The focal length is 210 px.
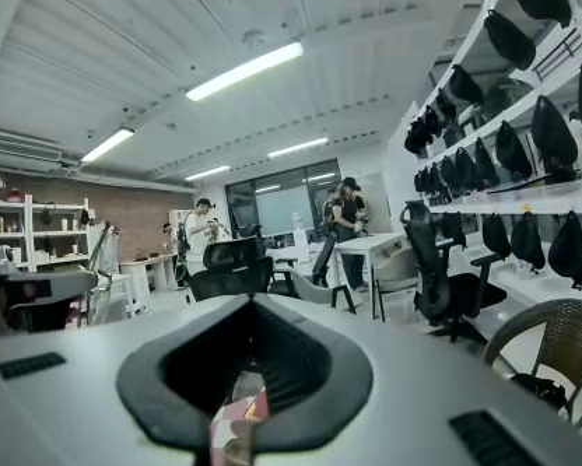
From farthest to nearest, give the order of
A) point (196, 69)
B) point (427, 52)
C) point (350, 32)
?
point (427, 52) → point (196, 69) → point (350, 32)

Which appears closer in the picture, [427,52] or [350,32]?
[350,32]

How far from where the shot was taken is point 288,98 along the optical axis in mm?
2700

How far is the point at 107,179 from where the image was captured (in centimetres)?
313.1

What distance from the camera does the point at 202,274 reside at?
1.06m

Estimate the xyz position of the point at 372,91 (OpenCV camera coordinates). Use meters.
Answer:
(1.393, -2.179, 2.865)

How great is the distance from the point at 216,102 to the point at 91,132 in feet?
6.59

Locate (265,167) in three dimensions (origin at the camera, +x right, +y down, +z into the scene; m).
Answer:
(-0.551, -1.443, 4.461)

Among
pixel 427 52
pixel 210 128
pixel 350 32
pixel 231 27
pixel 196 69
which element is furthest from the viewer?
pixel 210 128

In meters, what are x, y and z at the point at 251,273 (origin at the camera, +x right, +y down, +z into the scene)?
(-0.227, 0.241, 1.226)

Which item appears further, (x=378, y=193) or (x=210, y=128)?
(x=378, y=193)

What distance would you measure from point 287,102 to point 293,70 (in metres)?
0.73

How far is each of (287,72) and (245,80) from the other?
0.52 metres

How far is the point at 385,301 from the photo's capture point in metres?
2.56

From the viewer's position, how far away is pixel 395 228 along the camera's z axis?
4.62m

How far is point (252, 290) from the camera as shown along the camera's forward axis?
50.32 inches

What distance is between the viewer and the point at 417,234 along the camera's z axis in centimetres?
138.7

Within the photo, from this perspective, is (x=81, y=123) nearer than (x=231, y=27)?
No

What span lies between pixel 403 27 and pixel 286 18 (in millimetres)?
1116

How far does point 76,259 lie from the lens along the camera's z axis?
2.40m

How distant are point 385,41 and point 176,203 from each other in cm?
529.6

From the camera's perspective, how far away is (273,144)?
158.77 inches

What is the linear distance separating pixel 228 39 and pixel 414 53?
2.33 meters
